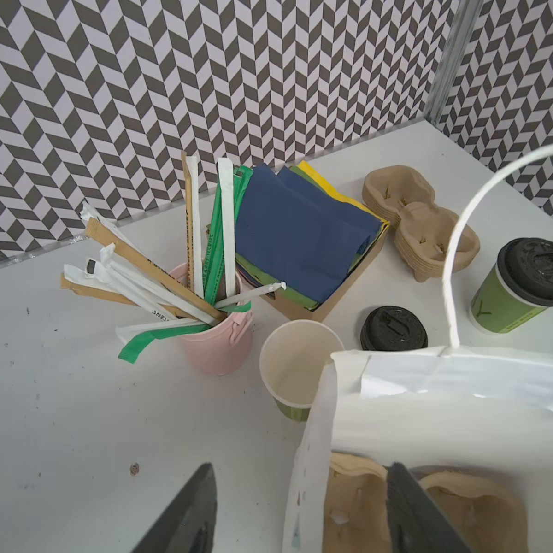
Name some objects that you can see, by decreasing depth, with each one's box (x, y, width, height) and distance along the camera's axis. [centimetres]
- brown cardboard cup holder: [363, 165, 117, 117]; 56.5 cm
- blue napkin: [277, 167, 105, 87]; 47.7 cm
- cardboard box: [262, 225, 127, 97]; 44.6 cm
- blue napkin: [235, 165, 140, 137]; 44.4 cm
- black plastic lid: [360, 306, 68, 45]; 42.4 cm
- pink bucket: [170, 264, 83, 112]; 36.7 cm

